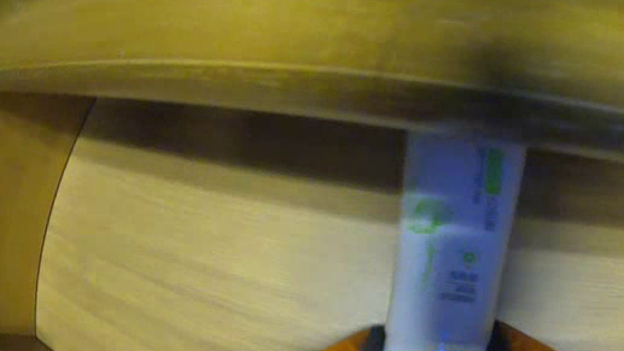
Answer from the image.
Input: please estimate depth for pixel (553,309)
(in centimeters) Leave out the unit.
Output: 12.5
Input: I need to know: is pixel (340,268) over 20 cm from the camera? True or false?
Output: False
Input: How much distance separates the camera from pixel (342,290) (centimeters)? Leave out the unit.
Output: 16.3
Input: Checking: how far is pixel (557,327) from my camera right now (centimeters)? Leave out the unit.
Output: 12.3
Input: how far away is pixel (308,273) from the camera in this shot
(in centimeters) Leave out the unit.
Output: 16.9
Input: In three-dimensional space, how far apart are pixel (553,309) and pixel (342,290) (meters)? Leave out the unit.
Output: 0.089
